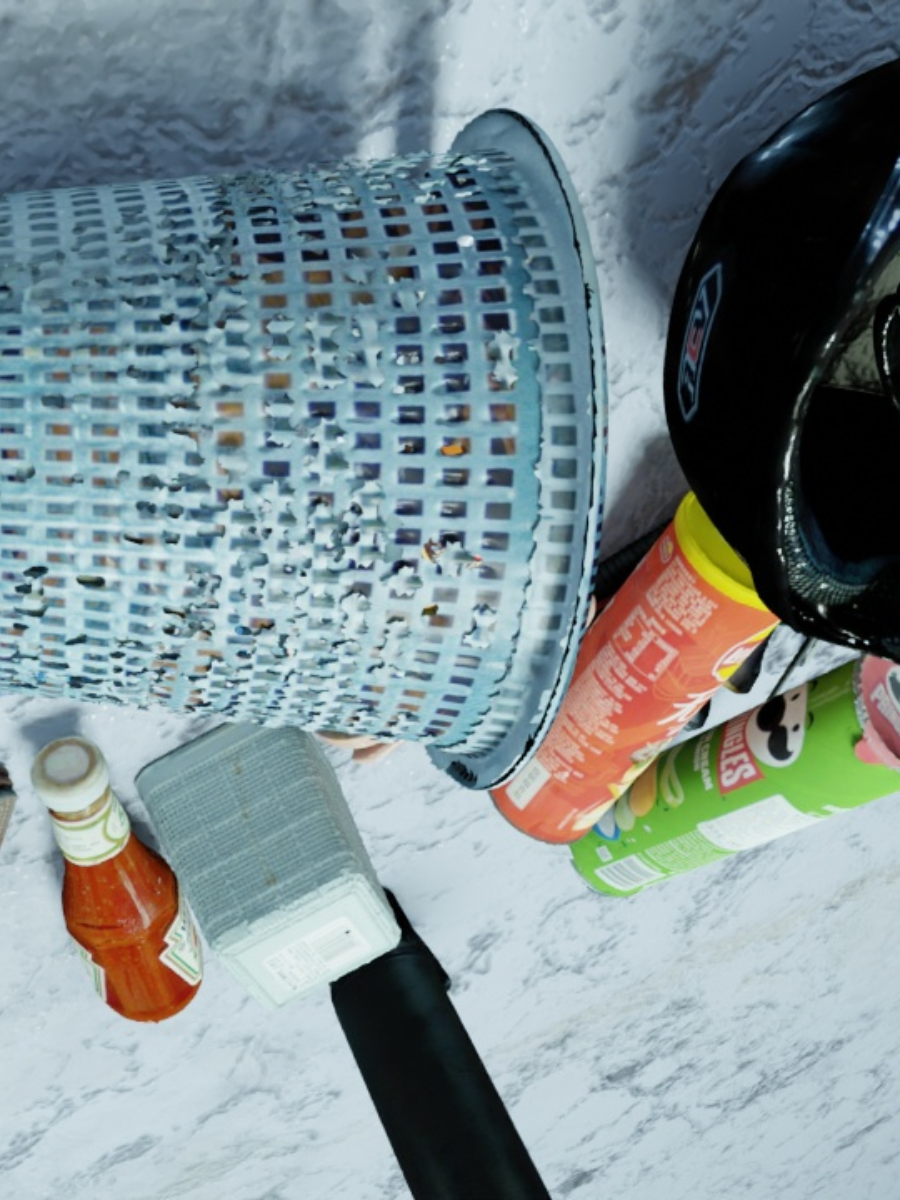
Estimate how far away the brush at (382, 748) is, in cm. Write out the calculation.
Edges: (342, 749), (601, 604)
Actual span across the view ≈ 14.0 cm
Span in the image = sqrt((601 - 342)^2 + (749 - 604)^2) = 297 px
Focal length ≈ 1530 px
Depth = focal length * actual span / span in the image = 1530 * 14.0 / 297 = 72.1 cm
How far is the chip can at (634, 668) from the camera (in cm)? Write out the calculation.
Edges: (737, 554), (529, 837)
Actual span across the view ≈ 17.6 cm
Span in the image = sqrt((737 - 529)^2 + (837 - 554)^2) = 351 px
Depth = focal length * actual span / span in the image = 1530 * 17.6 / 351 = 76.7 cm
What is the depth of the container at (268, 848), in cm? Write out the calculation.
Edges: (209, 730), (331, 982)
Actual span across the view ≈ 13.7 cm
Span in the image = sqrt((331 - 209)^2 + (982 - 730)^2) = 280 px
Depth = focal length * actual span / span in the image = 1530 * 13.7 / 280 = 74.9 cm
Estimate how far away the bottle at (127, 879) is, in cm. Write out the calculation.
Edges: (39, 750), (180, 1012)
Actual span across the view ≈ 14.7 cm
Span in the image = sqrt((180 - 39)^2 + (1012 - 750)^2) = 298 px
Depth = focal length * actual span / span in the image = 1530 * 14.7 / 298 = 75.5 cm
